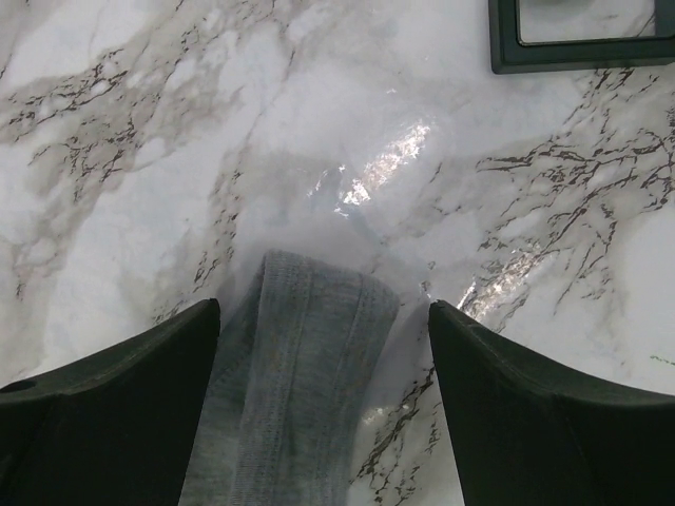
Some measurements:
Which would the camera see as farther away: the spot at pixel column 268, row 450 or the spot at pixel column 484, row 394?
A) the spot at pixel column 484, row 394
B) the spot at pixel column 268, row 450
B)
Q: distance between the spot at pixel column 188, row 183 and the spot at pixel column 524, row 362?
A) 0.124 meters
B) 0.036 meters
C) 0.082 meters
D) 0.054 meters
A)
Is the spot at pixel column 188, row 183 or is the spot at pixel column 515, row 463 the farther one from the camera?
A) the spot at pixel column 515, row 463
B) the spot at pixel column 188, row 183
B)
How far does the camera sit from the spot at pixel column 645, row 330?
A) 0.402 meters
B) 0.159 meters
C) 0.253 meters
B)
